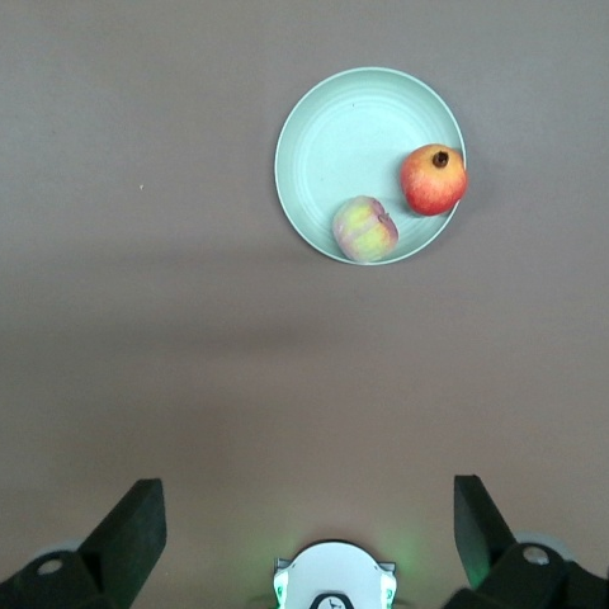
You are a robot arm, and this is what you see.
**Question:** Shift the hand to face the pomegranate seen at x=434, y=178: how much over and up or down? No need to be exact. Reply in plain English.
**Answer:** That's 11 centimetres right and 15 centimetres up.

**Question:** how far forward must the claw go to be level with the pomegranate seen at x=434, y=178
No need to be exact. Reply in plain English.
**Answer:** Roughly 38 centimetres.

